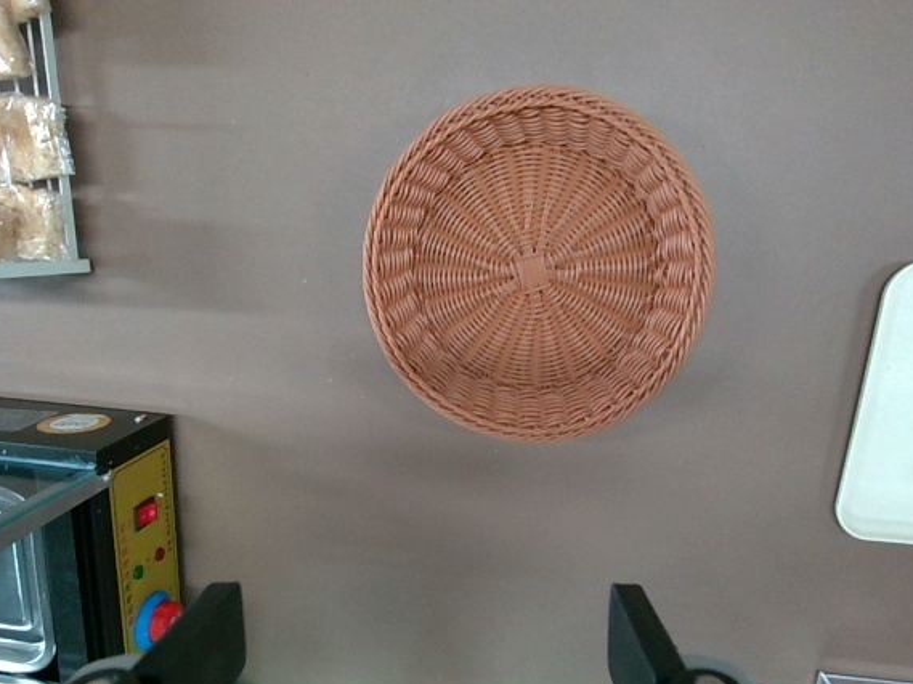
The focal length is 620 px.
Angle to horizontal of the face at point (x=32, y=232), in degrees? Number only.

12

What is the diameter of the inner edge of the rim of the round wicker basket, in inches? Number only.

10.8

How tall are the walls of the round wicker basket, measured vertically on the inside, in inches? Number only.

1.8

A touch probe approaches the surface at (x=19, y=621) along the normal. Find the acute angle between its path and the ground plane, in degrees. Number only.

84

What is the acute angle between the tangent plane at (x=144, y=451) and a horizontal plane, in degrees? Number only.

90

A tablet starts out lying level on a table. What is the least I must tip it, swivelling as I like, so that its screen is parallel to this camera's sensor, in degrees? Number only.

12

